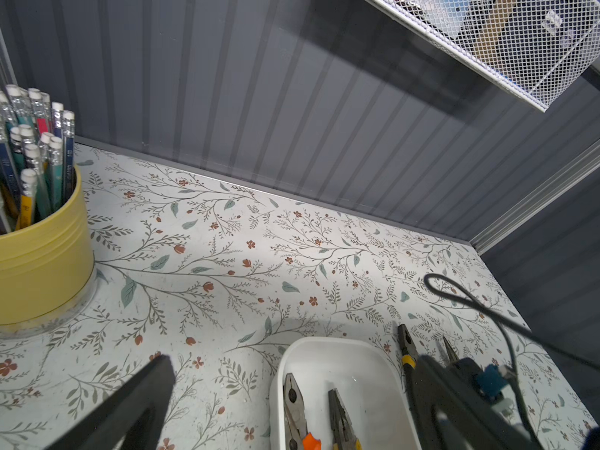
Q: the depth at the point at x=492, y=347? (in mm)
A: 544
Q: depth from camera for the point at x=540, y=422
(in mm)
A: 465
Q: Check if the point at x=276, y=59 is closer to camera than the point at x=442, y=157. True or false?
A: True
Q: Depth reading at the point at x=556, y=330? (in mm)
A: 652
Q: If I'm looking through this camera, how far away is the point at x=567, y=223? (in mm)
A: 673
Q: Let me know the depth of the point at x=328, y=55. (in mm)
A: 436
